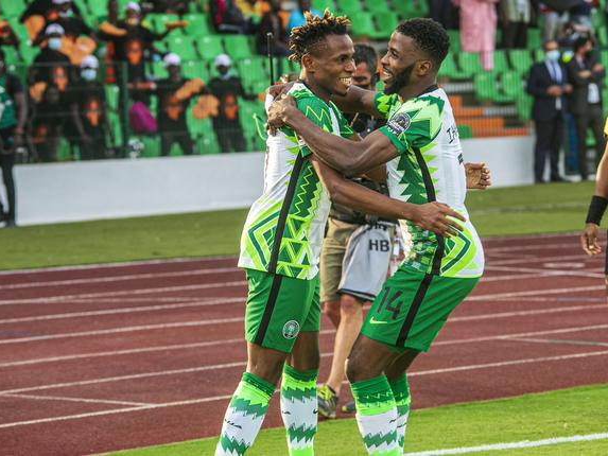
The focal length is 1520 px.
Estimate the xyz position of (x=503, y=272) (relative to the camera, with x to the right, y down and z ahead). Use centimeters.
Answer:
(207, 46, 1577)

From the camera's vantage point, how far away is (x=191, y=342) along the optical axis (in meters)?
11.9

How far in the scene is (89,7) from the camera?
2550cm

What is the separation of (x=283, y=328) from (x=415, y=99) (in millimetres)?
1114

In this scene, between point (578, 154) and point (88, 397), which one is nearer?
point (88, 397)

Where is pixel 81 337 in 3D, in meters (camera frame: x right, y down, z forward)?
(-1.80, 0.89, 12.35)

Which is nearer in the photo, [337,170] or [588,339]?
[337,170]

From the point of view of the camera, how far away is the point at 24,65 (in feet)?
73.5

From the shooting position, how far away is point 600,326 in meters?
12.0

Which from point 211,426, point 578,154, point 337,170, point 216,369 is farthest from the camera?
point 578,154

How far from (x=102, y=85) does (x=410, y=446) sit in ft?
53.1

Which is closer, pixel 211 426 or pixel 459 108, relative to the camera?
pixel 211 426

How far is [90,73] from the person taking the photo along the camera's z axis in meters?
23.1

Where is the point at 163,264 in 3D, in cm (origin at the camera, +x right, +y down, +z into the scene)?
(-158, 41, 1726)

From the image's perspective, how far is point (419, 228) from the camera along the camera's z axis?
20.9ft

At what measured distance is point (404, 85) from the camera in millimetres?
6486

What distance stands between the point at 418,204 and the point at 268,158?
687 millimetres

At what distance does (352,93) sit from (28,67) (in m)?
16.0

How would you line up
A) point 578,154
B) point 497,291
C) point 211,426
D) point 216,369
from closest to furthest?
point 211,426 < point 216,369 < point 497,291 < point 578,154

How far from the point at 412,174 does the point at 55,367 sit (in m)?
5.26

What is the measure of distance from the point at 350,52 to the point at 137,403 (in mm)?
3781

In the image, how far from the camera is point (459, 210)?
639 centimetres

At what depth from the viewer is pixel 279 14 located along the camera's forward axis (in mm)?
26867
